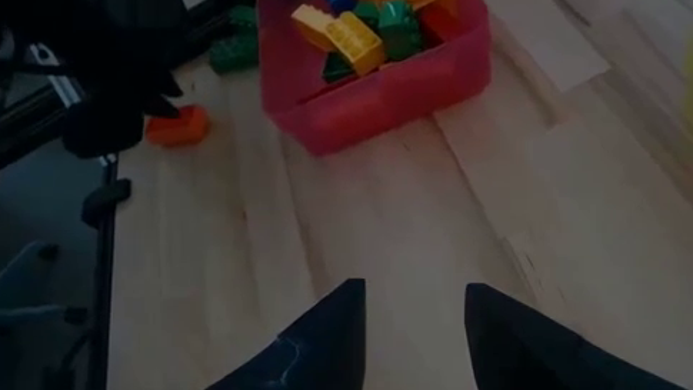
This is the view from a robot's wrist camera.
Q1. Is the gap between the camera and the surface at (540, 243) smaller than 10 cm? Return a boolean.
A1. false

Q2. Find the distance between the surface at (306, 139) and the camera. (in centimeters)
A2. 39.5

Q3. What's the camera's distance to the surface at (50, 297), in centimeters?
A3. 176.2

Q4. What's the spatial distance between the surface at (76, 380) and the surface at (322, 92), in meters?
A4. 0.322

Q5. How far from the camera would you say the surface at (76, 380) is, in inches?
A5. 14.9

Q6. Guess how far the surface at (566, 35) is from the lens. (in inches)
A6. 14.8

